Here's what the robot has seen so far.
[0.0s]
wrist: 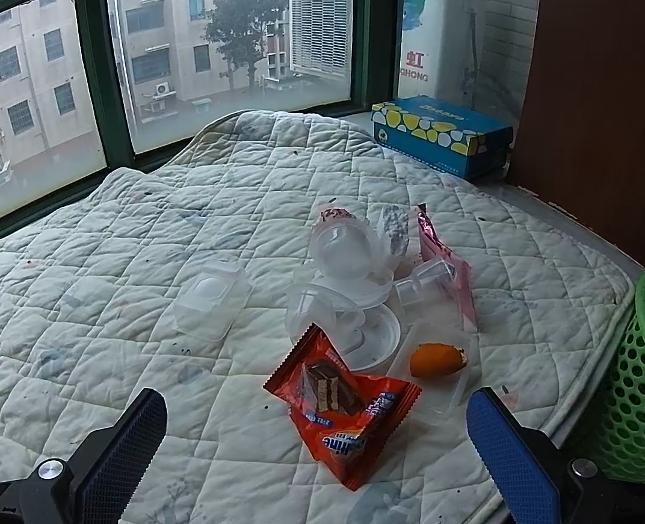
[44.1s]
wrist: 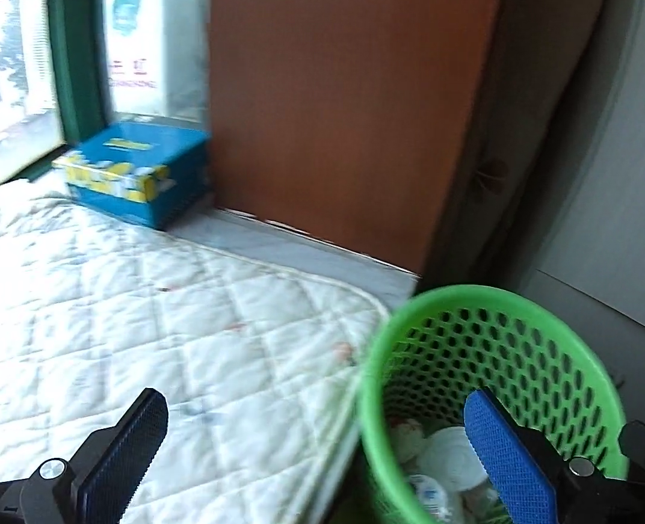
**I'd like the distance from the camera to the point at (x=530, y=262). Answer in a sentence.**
The camera is 61.5 centimeters from the point at (x=530, y=262).

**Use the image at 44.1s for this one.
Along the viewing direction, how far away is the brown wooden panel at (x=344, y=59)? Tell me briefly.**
Looks like 32.3 centimeters.

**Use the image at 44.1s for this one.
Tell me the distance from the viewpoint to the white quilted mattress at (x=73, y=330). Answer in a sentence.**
That's 32.7 centimeters.

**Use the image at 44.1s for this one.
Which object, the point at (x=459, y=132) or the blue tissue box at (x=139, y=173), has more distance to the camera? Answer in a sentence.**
I think the blue tissue box at (x=139, y=173).

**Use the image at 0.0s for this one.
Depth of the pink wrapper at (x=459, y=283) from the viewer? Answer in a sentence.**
The pink wrapper at (x=459, y=283) sits about 31.9 centimeters away.

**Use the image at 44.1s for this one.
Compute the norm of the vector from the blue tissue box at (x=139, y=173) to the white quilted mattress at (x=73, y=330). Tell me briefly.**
20.7 centimeters or so.

